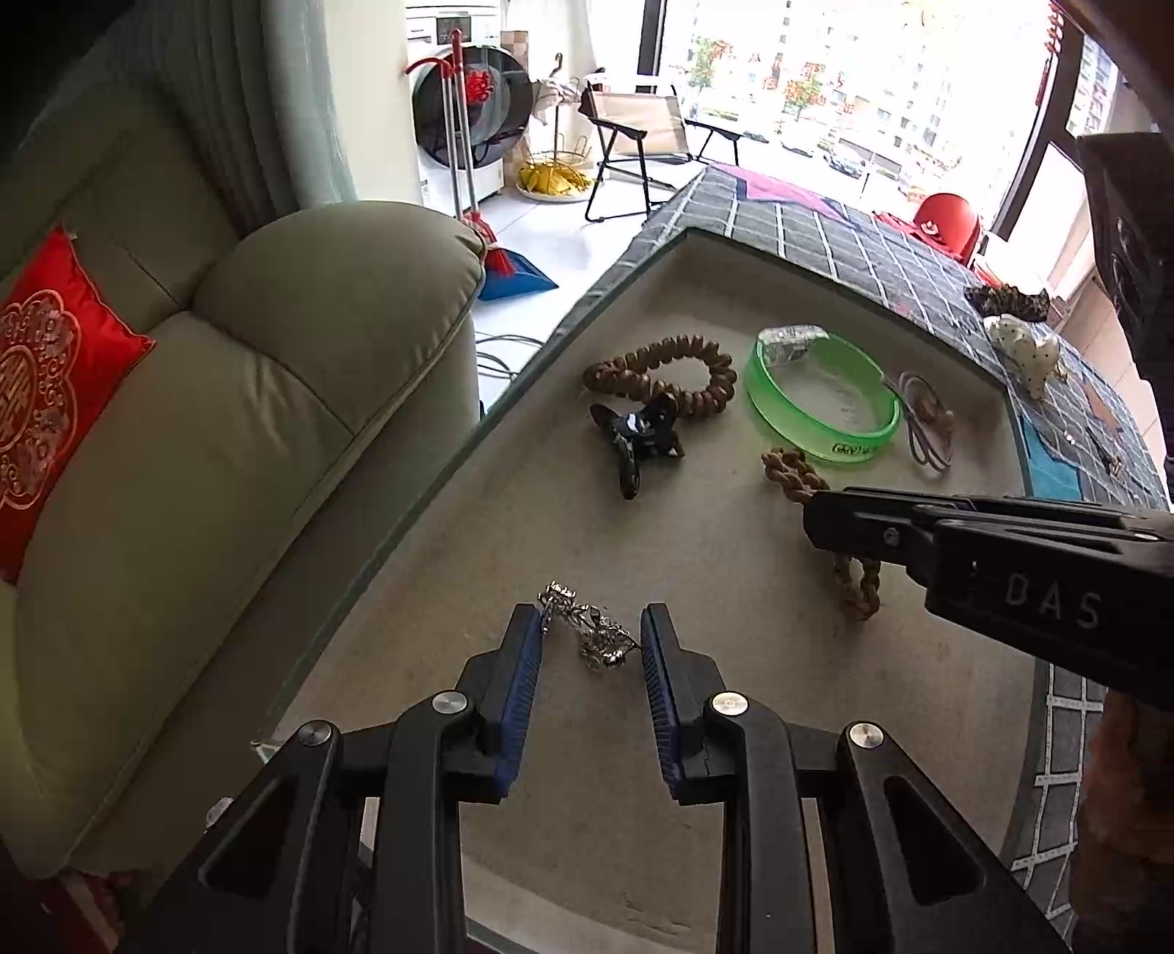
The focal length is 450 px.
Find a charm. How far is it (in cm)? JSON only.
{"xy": [605, 641], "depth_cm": 12.5}
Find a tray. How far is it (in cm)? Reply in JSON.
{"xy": [588, 849], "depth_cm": 9.7}
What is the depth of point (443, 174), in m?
1.171
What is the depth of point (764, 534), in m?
0.150
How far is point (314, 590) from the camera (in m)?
0.368
